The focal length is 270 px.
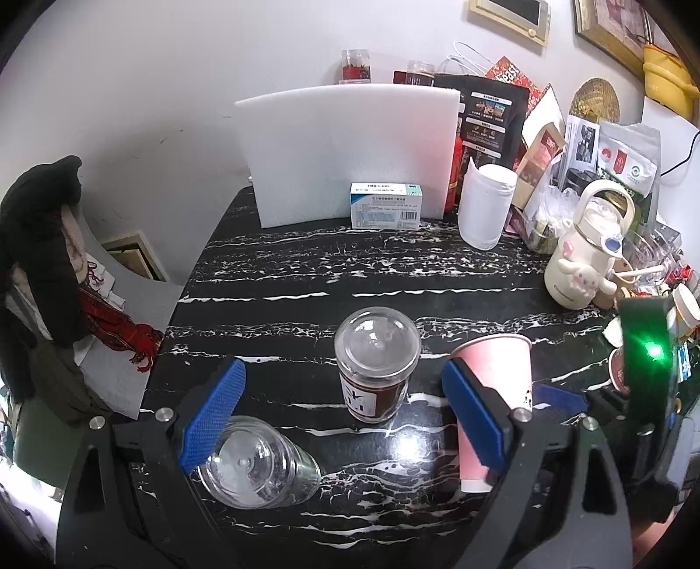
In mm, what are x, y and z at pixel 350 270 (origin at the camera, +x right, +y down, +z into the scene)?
(9, -15, 413)

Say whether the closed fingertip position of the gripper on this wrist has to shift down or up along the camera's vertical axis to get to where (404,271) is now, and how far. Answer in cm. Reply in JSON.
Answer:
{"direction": "up", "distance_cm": 4.8}

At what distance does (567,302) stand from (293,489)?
421mm

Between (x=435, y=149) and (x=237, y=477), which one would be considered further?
(x=435, y=149)

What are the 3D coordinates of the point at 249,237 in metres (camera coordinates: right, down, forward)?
(-0.186, -0.083, 0.496)

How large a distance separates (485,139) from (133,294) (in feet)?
3.658

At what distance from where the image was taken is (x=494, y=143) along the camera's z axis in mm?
395

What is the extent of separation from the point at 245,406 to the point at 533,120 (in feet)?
2.322

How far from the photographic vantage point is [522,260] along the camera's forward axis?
40.6cm

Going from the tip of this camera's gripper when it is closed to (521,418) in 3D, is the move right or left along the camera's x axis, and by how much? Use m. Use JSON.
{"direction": "right", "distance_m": 0.059}

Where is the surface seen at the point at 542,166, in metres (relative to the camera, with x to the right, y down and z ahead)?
(0.373, -0.213, 0.371)

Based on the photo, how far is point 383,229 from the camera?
483mm

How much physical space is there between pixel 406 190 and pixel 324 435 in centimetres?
39.1

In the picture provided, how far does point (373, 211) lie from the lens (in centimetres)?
45.9

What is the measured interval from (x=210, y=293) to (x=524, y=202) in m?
0.596

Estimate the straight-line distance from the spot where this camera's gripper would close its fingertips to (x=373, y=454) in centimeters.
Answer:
17.0

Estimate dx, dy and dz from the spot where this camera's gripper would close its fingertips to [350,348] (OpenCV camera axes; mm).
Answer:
(4, 12, 51)

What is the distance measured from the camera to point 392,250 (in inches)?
17.36

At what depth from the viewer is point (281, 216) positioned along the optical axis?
501mm

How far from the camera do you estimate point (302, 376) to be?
29.4cm

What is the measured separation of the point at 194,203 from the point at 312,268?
549 mm

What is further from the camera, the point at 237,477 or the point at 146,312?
the point at 146,312

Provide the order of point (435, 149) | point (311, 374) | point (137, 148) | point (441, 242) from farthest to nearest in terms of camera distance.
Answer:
point (137, 148) > point (441, 242) > point (435, 149) > point (311, 374)

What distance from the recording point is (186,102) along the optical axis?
498 millimetres

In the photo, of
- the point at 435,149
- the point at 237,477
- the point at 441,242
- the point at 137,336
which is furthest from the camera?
the point at 137,336

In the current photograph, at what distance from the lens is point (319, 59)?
1.512ft

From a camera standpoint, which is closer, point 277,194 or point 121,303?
point 277,194
